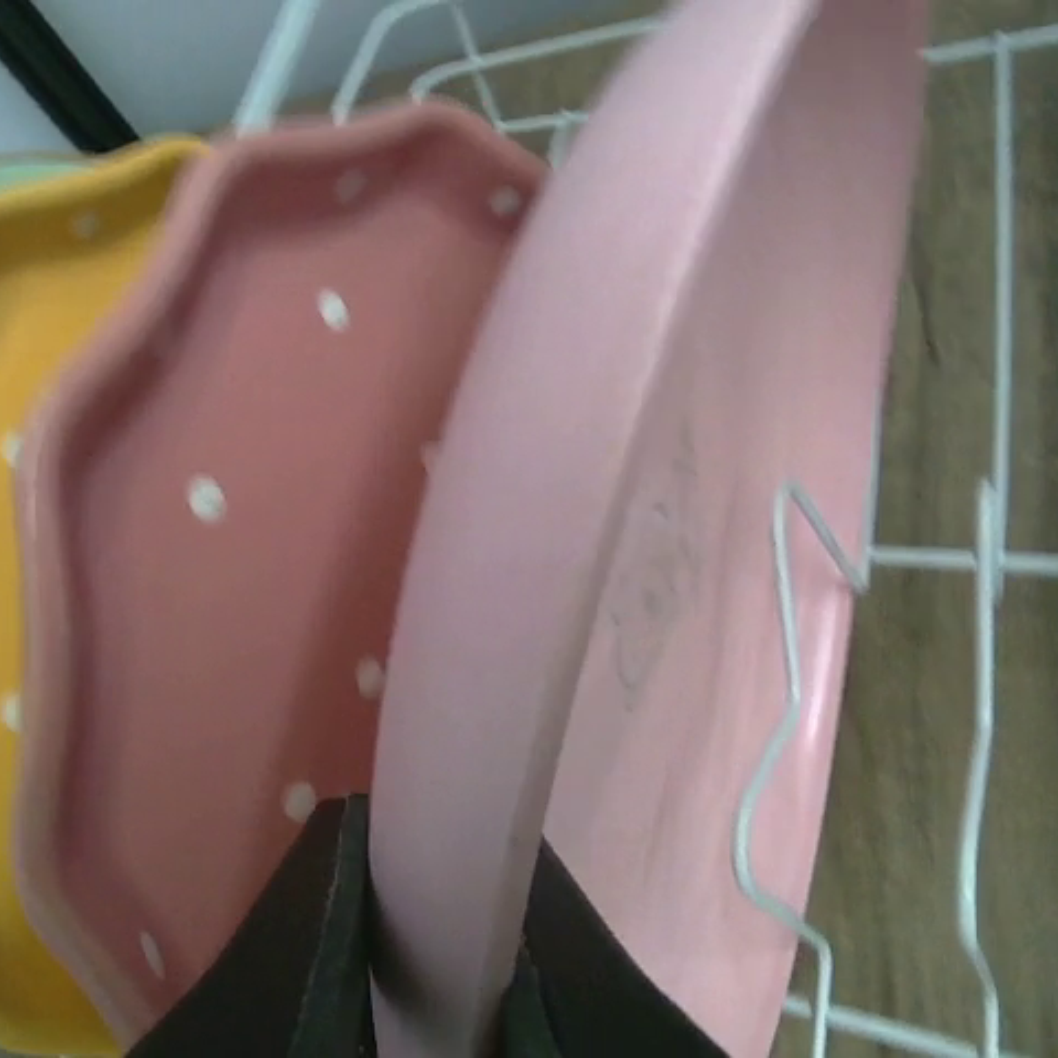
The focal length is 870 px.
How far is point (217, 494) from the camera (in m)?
0.125
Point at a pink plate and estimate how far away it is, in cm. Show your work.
Position in the image: (223, 463)
Edge pixels: (88, 992), (334, 127)
Size in pixels = √((334 - 88)² + (992 - 127)²) = 899 px
True size ≈ 12.5 cm
Distance = focal length · true size / size in pixels = 870 · 12.5 / 899 = 12.1 cm
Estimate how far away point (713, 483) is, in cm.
16.9
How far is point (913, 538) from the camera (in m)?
0.242
